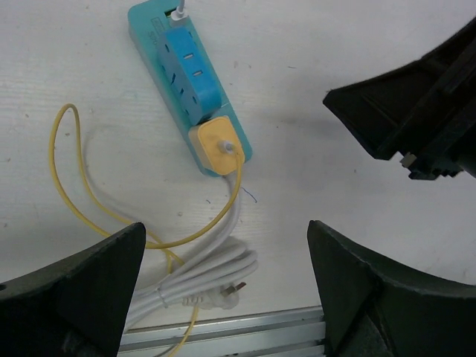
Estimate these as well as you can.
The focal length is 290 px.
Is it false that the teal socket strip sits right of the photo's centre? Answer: yes
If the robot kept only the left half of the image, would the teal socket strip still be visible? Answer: yes
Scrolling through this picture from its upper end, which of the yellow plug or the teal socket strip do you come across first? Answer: the teal socket strip
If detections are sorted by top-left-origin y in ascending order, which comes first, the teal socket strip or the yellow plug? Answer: the teal socket strip
